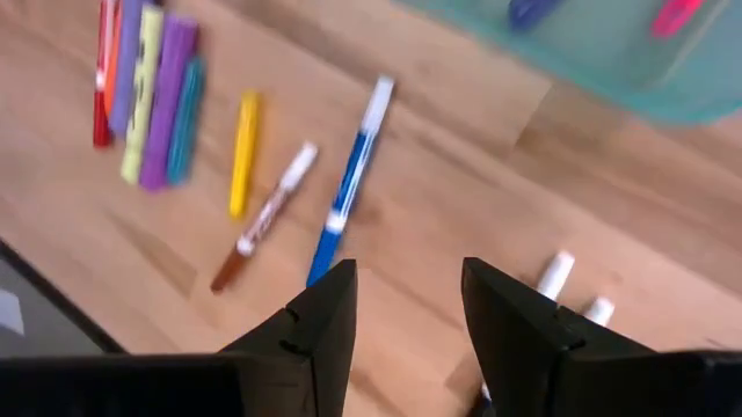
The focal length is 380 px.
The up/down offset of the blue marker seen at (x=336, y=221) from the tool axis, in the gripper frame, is 28 mm down.
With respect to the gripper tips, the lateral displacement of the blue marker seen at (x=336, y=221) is 34 mm to the left.
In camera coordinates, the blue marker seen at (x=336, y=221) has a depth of 218 mm.
